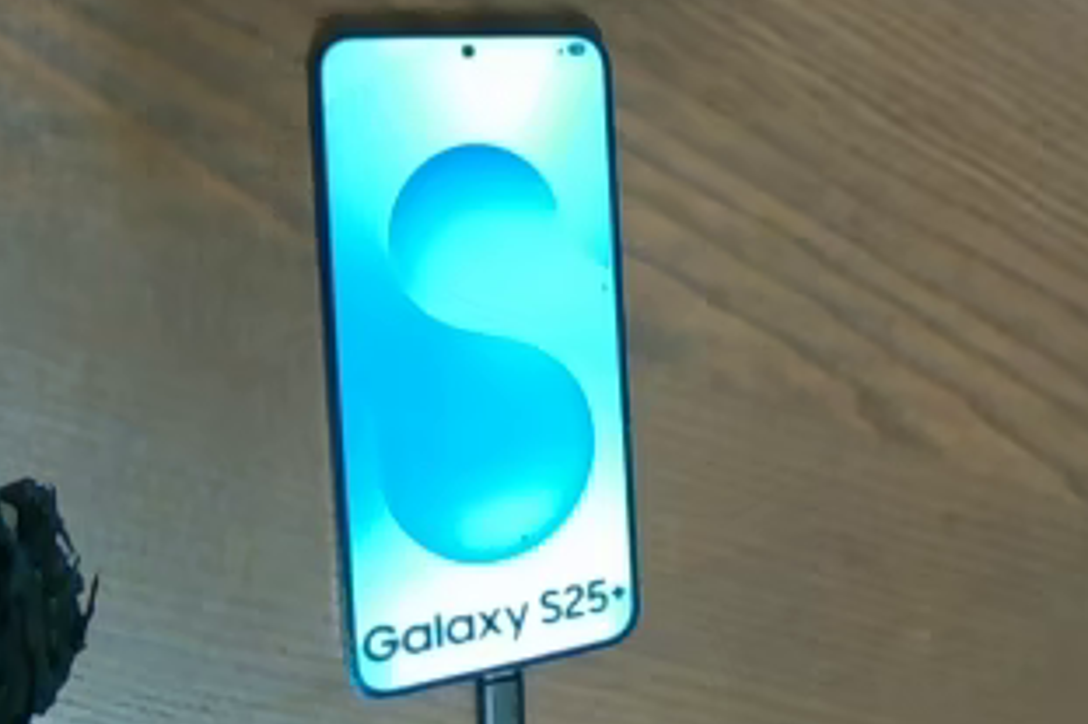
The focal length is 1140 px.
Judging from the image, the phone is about 160 millimeters long.
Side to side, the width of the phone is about 74 millimeters.
